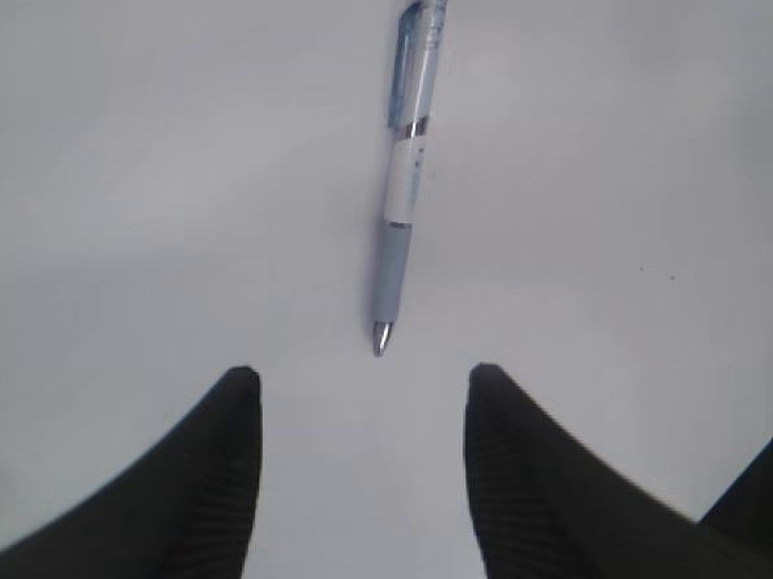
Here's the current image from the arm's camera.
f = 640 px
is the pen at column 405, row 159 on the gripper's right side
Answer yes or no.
Yes.
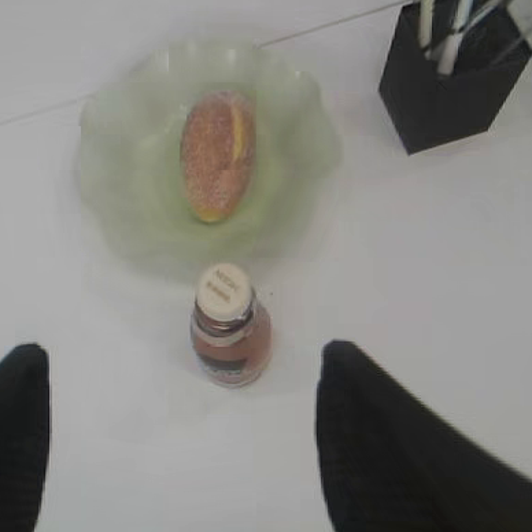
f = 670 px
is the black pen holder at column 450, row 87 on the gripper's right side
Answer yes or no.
Yes.
